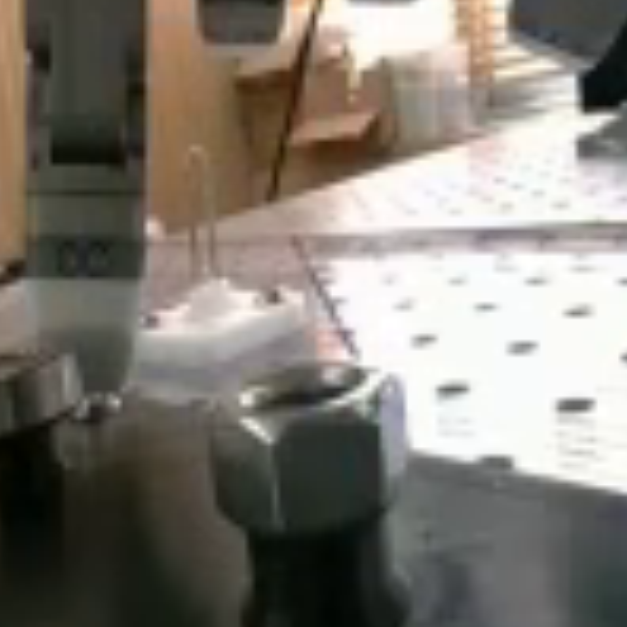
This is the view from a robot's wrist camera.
depth from camera for the spot at (364,256)
A rough figure will do. Say it as you would aloud.
thirty-two centimetres
How far is the spot at (338,85) from where the picture was taken? A rough figure will do. Say it as you would aloud.
three hundred thirty centimetres
How far away from the viewer does the spot at (560,465) sit? A rough figure will do. Say it as you would aloud.
thirteen centimetres
How much further away from here is the spot at (446,28) than the spot at (15,490)? A rough figure will do. Say it as you would aloud.
two hundred ninety centimetres
The spot at (503,72) vs the spot at (459,573): how much deeper into the scene is the first? A rough figure will do. Say it as you would aloud.
two hundred eighty-one centimetres
